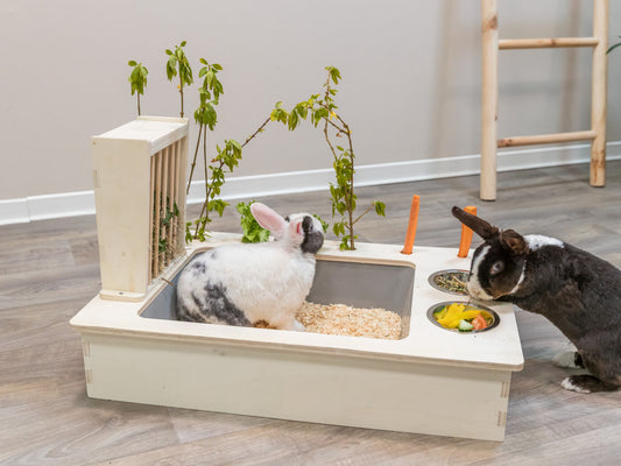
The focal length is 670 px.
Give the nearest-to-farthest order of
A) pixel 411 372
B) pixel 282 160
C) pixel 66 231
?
pixel 411 372 → pixel 66 231 → pixel 282 160

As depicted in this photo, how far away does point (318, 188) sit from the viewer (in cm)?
284

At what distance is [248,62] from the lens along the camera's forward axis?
2606mm

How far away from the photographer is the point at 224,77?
2593 millimetres

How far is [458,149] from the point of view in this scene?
10.0 feet

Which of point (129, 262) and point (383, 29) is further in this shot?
point (383, 29)

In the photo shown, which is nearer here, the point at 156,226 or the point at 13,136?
the point at 156,226

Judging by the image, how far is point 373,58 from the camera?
2788mm

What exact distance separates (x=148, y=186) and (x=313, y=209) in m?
1.33

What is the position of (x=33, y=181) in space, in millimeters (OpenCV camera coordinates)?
(-1003, -188, 2436)

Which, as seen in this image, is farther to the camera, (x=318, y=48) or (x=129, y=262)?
(x=318, y=48)

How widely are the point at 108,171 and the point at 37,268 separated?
87 cm

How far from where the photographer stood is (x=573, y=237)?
90.6 inches

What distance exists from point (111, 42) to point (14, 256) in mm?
838

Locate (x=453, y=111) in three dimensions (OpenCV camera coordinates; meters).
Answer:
(0.64, -0.54, 2.99)

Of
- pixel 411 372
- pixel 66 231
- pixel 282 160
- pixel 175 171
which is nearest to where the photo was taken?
pixel 411 372

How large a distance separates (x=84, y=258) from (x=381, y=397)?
1214 millimetres

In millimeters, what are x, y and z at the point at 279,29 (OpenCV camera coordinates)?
(-122, -790, 2616)

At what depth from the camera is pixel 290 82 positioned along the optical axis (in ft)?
8.81

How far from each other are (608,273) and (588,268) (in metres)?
0.04

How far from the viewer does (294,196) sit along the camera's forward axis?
2.74 m

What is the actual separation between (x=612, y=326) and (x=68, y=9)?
6.53 feet

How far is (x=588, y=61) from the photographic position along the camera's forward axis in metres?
3.17
